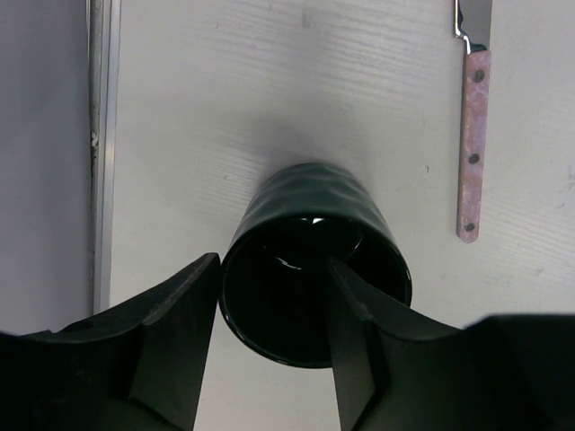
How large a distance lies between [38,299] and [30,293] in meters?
0.013

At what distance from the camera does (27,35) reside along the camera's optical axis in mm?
183

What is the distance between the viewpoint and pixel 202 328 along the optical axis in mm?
117

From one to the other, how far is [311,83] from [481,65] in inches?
3.60

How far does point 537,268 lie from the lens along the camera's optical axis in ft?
0.791

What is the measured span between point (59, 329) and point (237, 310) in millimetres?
222

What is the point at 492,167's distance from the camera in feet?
0.698

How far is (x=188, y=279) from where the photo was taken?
109 mm

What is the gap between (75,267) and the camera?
27.4 cm

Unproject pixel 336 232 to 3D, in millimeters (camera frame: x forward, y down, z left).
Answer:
(208, 6, -31)

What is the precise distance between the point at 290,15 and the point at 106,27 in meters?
0.104

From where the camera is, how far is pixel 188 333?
0.326 feet

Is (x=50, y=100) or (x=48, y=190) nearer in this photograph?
(x=50, y=100)

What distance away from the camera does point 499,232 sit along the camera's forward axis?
0.231 metres

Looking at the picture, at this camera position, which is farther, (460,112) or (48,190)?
(48,190)

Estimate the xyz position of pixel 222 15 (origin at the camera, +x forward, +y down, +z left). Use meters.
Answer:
(0.187, -0.110, 0.033)

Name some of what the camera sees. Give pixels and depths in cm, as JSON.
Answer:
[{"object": "knife", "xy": [473, 144], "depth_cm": 20.3}, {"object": "dark green cup", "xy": [309, 212], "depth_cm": 14.0}]
